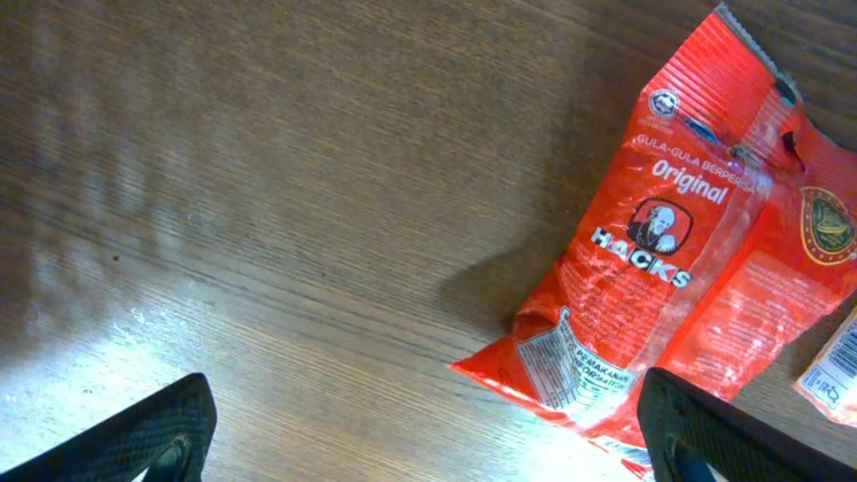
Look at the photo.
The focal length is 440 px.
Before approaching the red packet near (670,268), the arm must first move 0.078 meters to the right and 0.003 meters up.
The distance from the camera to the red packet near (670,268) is 0.139 meters.
